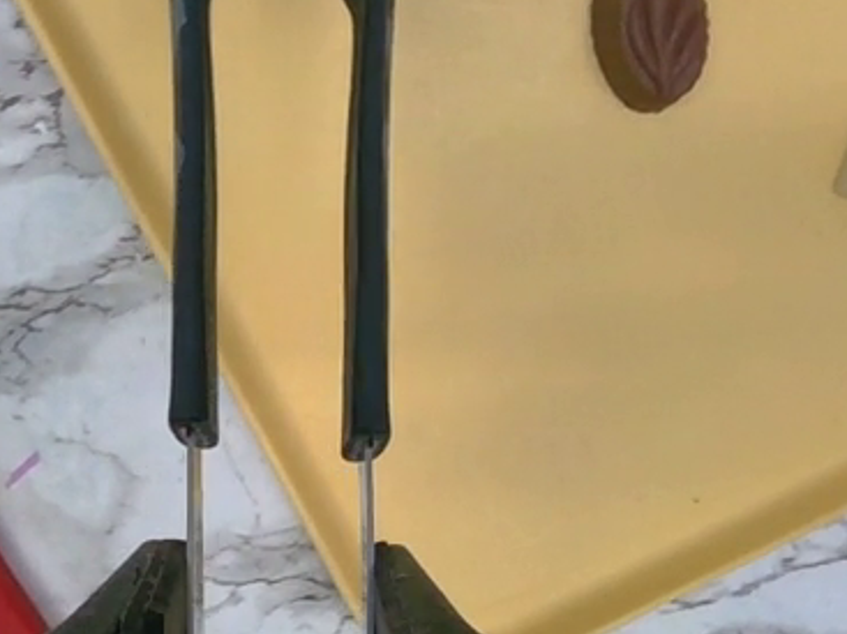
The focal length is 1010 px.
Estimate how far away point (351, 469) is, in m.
0.258
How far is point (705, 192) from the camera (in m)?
0.248
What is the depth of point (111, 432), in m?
0.255
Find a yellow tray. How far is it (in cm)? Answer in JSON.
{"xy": [702, 344], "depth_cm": 25.8}
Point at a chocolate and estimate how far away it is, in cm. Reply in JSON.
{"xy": [647, 3], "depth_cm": 22.2}
